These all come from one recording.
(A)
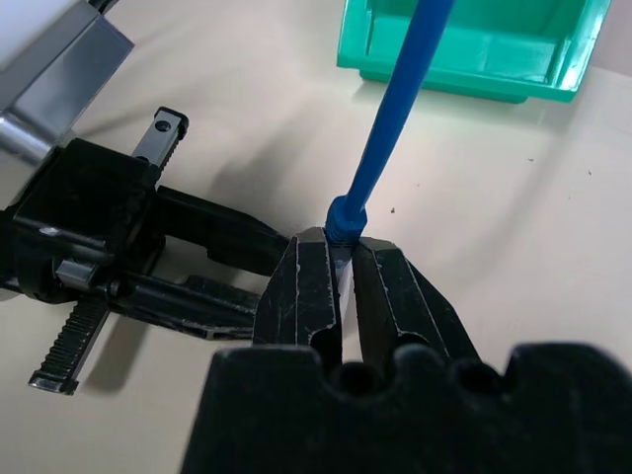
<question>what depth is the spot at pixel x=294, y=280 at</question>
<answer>about 8 cm</answer>
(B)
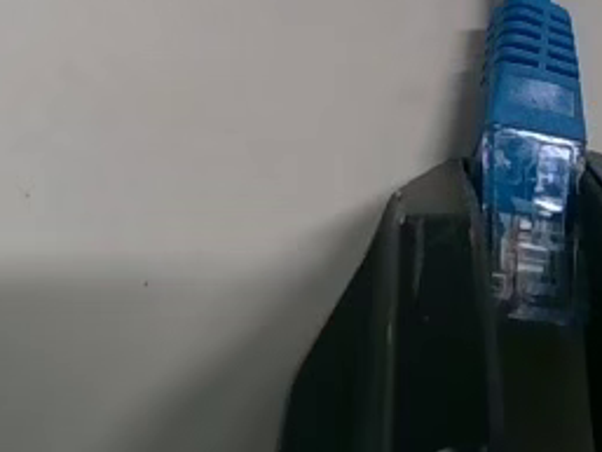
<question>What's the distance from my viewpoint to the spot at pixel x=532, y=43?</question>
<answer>about 10 cm</answer>
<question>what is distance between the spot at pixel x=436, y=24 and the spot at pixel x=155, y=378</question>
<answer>about 5 cm</answer>
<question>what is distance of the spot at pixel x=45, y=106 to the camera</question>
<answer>about 11 cm</answer>
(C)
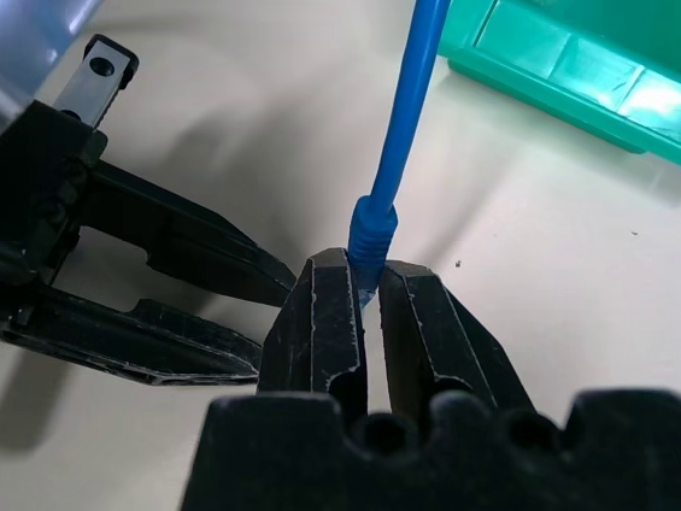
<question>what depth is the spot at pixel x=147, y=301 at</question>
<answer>about 12 cm</answer>
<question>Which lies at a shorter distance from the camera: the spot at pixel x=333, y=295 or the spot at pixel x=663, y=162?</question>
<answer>the spot at pixel x=333, y=295</answer>
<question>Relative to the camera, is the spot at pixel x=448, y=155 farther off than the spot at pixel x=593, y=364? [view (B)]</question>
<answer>yes</answer>
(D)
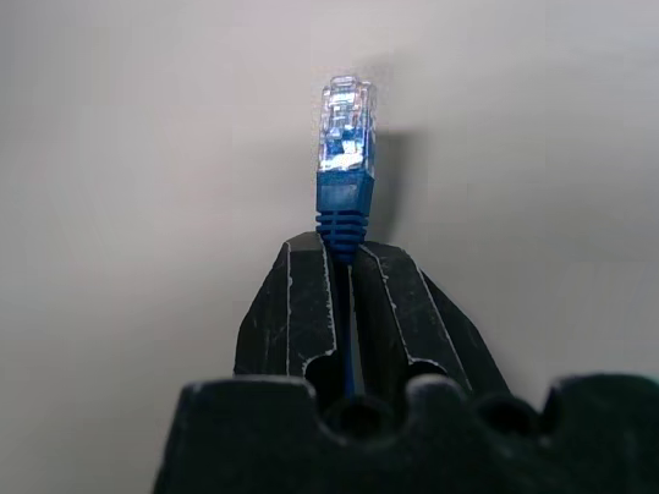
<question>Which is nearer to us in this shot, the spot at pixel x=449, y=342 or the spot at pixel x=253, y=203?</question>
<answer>the spot at pixel x=449, y=342</answer>
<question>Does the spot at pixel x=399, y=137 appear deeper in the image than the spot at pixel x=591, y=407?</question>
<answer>yes</answer>
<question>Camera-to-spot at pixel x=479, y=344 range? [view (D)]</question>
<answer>about 7 cm</answer>
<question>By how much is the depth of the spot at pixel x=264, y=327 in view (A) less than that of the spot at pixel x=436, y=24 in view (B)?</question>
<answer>4 cm</answer>
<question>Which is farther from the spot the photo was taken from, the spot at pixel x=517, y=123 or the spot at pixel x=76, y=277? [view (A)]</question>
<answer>the spot at pixel x=517, y=123</answer>
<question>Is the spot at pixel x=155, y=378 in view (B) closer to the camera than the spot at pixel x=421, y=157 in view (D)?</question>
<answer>yes</answer>
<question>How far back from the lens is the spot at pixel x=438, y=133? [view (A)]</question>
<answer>about 22 cm</answer>
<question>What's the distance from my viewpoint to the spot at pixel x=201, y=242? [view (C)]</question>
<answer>about 13 cm</answer>
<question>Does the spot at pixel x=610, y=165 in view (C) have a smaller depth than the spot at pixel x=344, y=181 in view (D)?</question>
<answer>no</answer>
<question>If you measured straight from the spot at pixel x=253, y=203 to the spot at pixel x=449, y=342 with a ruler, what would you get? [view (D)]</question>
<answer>about 7 cm</answer>
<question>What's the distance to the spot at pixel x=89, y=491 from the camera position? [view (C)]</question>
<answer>about 13 cm</answer>
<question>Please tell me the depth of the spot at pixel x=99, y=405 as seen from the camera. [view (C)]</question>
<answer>about 13 cm</answer>
